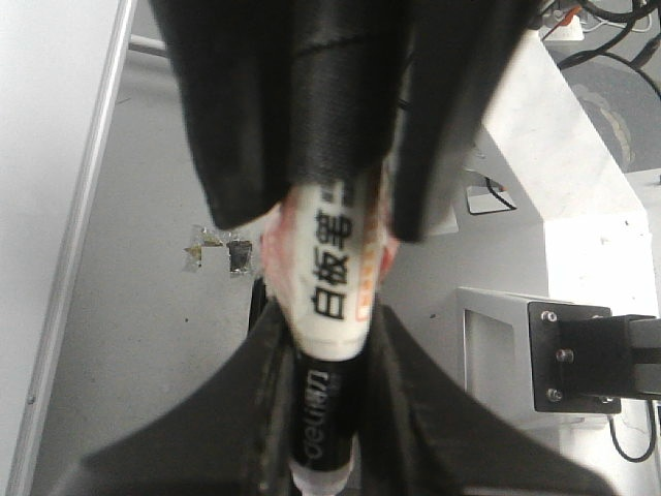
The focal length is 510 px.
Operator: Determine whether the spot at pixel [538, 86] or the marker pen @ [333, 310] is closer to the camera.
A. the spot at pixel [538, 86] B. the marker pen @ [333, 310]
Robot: B.
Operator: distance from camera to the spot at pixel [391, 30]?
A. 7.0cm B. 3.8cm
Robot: A.
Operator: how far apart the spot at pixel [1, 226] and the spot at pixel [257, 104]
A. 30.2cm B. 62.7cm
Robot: A.
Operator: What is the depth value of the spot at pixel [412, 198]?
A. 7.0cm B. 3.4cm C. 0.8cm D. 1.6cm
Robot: A.
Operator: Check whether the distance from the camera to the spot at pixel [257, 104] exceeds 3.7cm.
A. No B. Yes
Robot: B.
